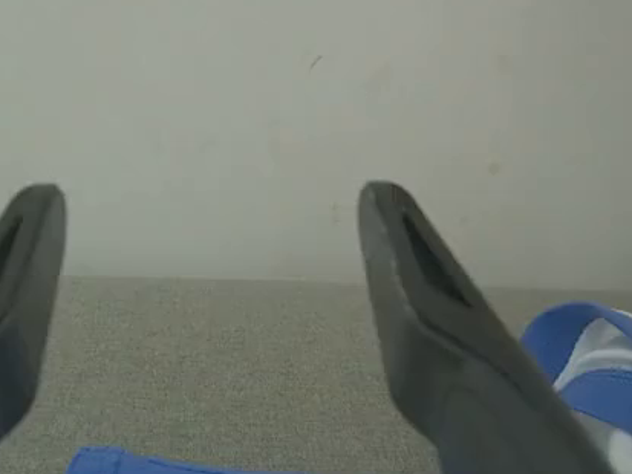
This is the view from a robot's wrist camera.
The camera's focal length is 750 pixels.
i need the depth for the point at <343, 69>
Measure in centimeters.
Depth: 56.0 cm.
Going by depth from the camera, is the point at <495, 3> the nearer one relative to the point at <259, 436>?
no
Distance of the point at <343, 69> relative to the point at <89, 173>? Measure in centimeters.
That's roughly 21.2 cm.
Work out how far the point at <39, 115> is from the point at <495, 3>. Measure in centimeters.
About 35.0 cm apart.
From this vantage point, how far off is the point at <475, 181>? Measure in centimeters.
Around 61.8 cm.
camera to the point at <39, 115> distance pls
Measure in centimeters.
Maybe 54.8 cm.
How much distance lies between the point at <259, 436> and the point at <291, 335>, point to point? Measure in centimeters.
I get 8.3 cm.
